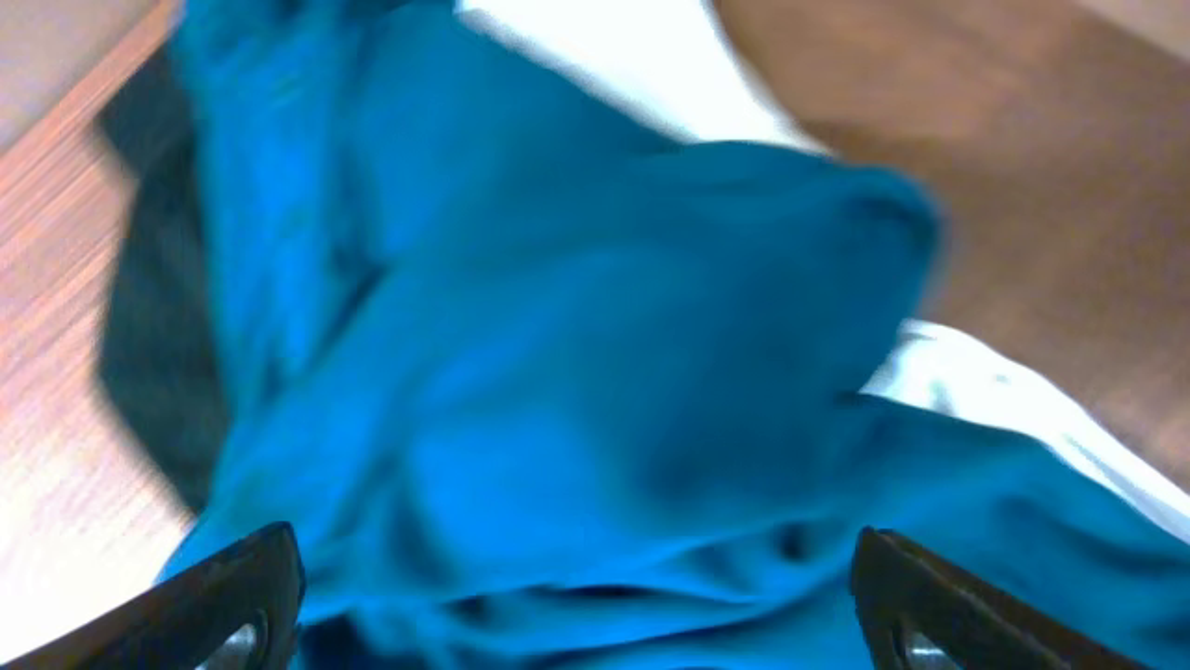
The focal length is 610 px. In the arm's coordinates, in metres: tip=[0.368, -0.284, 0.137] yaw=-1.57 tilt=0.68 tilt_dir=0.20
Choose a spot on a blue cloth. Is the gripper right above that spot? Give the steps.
Blue cloth: at (560, 309)
Spot straight below the gripper: (640, 516)
Offset right in the picture: about -0.027 m
Offset up in the picture: about 0.070 m
Picture right, in the arm's axes = (cos(yaw), sin(yaw)) = (cos(-1.57), sin(-1.57)) = (0.001, -1.000)
Picture up, in the arm's axes = (-sin(yaw), cos(yaw)) = (1.000, 0.001)
Move = offset right * picture right + offset up * picture up = -0.027 * (0.001, -1.000) + 0.070 * (1.000, 0.001) = (0.070, 0.027) m
Goal = tip + move = (0.368, -0.284) + (0.070, 0.027) = (0.438, -0.257) m
Distance to move = sqrt(0.070^2 + 0.027^2) = 0.075 m
Lined up (within 0.02 m)? 0.075 >= 0.02, so no
